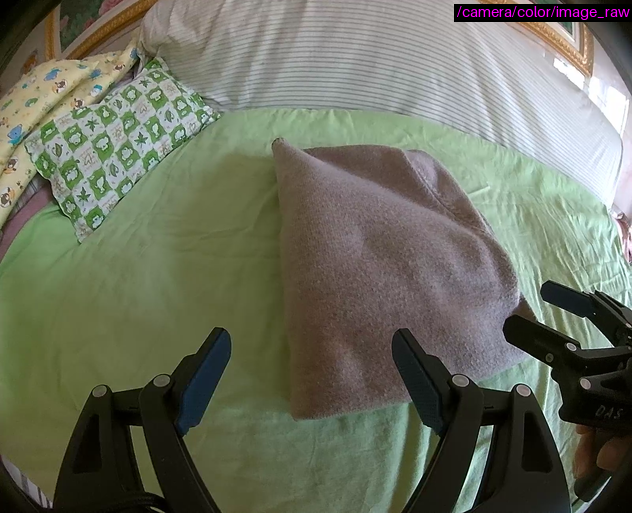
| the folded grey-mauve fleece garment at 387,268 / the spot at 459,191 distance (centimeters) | 15.2 |
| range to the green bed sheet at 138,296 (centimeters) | 20.8 |
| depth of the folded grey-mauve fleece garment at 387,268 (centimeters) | 15.4 |
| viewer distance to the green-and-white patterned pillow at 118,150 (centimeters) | 27.8 |
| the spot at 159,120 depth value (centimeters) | 31.8 |
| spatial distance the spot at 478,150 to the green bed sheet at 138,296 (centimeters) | 58.9 |
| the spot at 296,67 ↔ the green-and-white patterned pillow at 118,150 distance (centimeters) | 33.8 |
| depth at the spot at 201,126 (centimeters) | 37.9 |
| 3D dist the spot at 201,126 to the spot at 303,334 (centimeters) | 44.0 |
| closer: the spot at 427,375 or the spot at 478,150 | spot at 427,375 |
